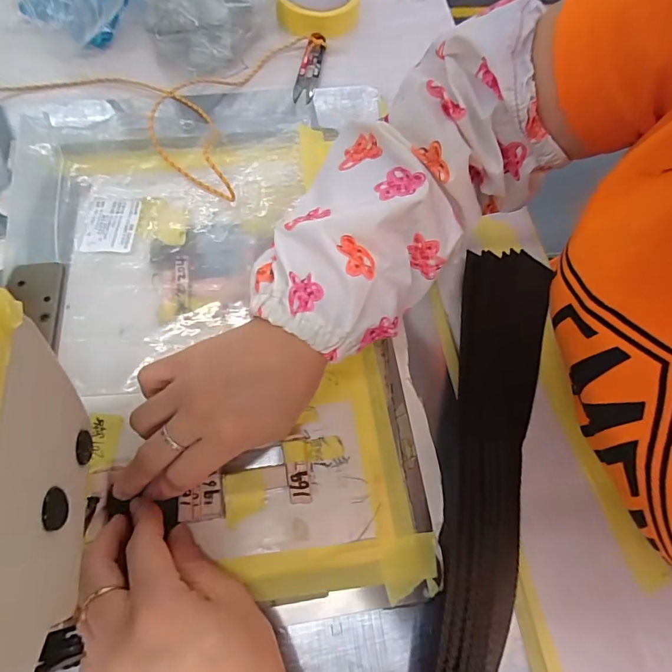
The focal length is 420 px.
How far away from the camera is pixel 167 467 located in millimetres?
226

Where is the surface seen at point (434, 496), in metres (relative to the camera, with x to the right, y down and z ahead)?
(0.063, 0.102, 0.266)

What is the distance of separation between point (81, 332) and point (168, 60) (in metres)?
0.30

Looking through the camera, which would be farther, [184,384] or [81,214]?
[81,214]

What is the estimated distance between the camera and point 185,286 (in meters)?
0.31

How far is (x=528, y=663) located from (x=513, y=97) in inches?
12.41

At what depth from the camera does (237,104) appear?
0.41 m

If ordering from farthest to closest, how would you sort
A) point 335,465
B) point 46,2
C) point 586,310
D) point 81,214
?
1. point 46,2
2. point 81,214
3. point 335,465
4. point 586,310

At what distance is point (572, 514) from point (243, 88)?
471mm

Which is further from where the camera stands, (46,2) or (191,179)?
(46,2)

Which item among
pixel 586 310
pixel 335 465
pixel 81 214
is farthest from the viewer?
pixel 81 214

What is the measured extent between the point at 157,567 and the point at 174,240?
0.23 m

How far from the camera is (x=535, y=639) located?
0.24 metres

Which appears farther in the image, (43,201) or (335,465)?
(43,201)

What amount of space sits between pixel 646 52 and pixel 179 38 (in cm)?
39.7

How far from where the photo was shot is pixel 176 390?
0.23m

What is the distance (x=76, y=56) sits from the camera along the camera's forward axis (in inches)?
17.20

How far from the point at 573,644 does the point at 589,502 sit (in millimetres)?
82

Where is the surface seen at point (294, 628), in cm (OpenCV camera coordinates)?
(-2.3, 16.4, 23.4)

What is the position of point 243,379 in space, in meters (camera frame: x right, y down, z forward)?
(-0.050, 0.023, 0.223)

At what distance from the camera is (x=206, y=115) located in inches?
15.48

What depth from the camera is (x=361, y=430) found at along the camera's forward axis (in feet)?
0.93

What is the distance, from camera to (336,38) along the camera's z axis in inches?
18.32
